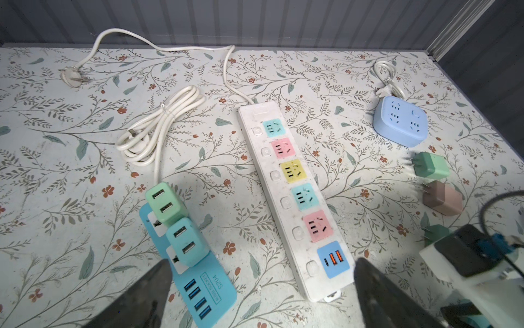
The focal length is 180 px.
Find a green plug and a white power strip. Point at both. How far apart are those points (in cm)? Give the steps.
Green plug: at (430, 164), depth ~ 33.8 cm
White power strip: at (317, 251), depth ~ 24.3 cm
Offset in the image plane ~ 25.9 cm
Depth offset = 33.8 - 24.3 = 9.5 cm
Straight-line distance = sqrt(offset in the image plane**2 + depth offset**2) = sqrt(25.9**2 + 9.5**2) = 27.6 cm
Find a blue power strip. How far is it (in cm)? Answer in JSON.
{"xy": [208, 292], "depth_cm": 20.8}
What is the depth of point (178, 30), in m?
0.45
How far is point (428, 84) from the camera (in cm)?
50.1
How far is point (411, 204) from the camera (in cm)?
32.6
